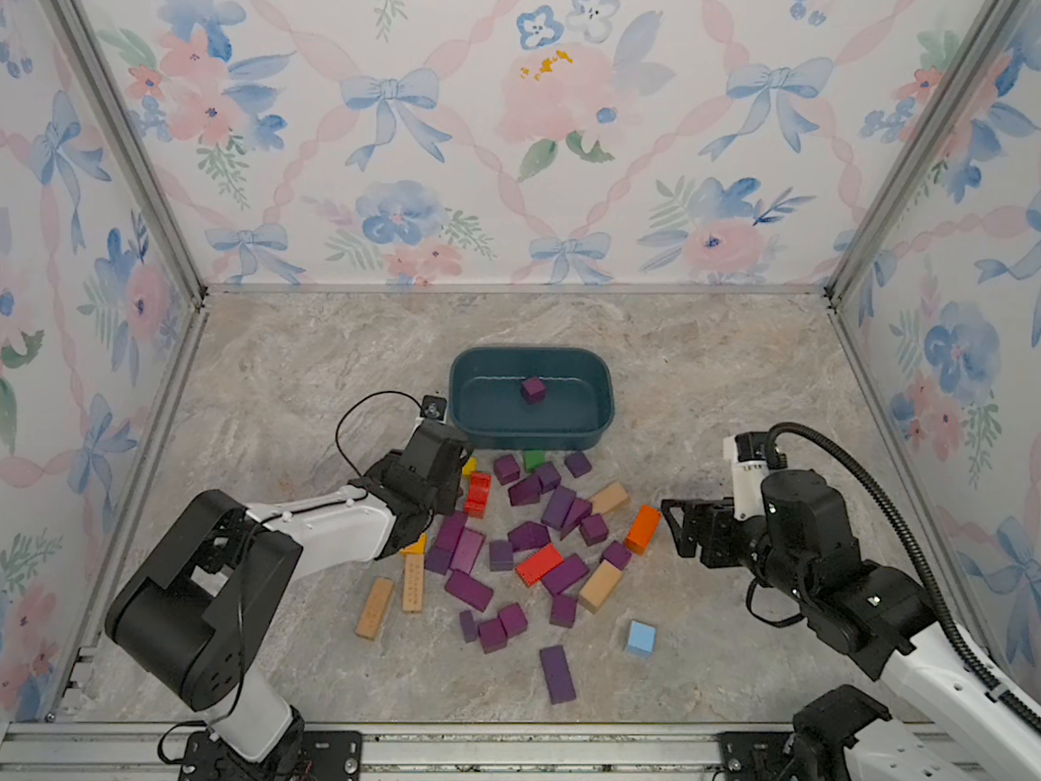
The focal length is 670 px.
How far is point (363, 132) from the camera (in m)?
1.023
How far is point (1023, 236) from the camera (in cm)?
84.7
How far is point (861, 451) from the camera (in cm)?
102.7
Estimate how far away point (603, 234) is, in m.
1.177
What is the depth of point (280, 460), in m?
1.014
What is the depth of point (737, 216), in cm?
115.2
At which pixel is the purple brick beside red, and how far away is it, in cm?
(560, 580), 89.5 cm
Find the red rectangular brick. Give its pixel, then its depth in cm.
(532, 570), 89.9 cm
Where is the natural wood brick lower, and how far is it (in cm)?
(602, 583), 87.4 cm
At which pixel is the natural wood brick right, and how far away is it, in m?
(613, 497), 0.963 m
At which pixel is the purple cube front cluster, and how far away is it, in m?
(513, 618), 0.843 m
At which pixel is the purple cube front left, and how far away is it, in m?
(492, 636), 0.839 m
